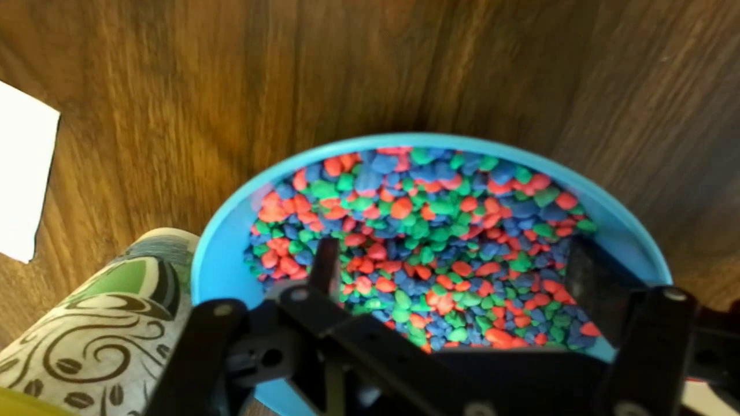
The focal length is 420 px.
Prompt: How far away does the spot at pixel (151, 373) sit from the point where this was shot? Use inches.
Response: I'd say 6.8 in.

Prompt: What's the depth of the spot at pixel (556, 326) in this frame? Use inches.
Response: It's roughly 7.2 in from the lens.

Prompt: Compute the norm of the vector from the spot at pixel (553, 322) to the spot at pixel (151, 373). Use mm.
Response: About 170 mm apart.

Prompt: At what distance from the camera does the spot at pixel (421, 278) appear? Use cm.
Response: 18.3 cm.

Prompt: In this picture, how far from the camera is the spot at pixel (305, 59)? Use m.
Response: The camera is 0.172 m from the spot at pixel (305, 59).

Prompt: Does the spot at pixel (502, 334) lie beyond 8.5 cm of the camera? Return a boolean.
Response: True

